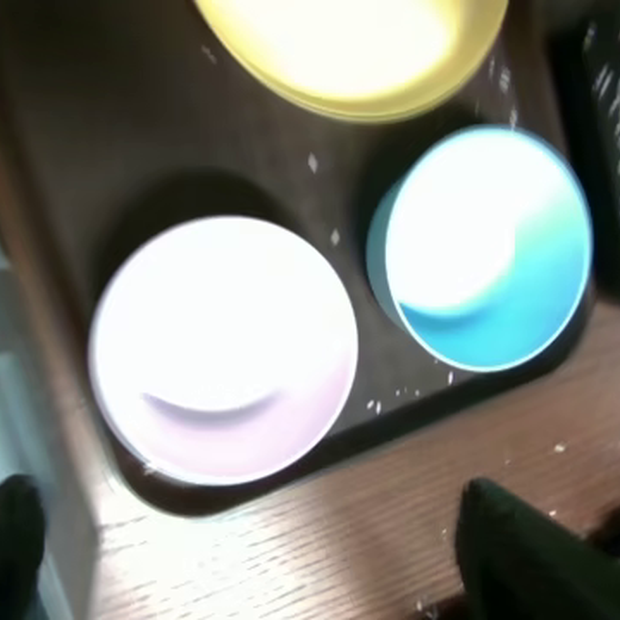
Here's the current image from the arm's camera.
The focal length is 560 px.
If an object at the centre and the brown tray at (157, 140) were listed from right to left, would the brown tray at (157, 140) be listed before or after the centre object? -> after
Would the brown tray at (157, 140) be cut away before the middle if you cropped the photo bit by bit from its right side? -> no
